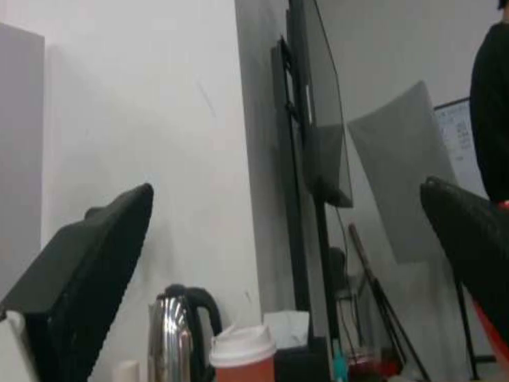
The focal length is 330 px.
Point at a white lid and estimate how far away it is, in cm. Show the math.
Location: (236, 346)
Edge pixels: (212, 348), (275, 345)
Span in the image = √((275 - 212)² + (348 - 345)²) = 63 px
Physical span ≈ 8.4 cm
Distance = focal length × physical span / span in the image = 330 × 8.4 / 63 = 44.0 cm
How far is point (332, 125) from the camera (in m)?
1.223
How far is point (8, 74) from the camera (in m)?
1.232
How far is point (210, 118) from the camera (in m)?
1.051
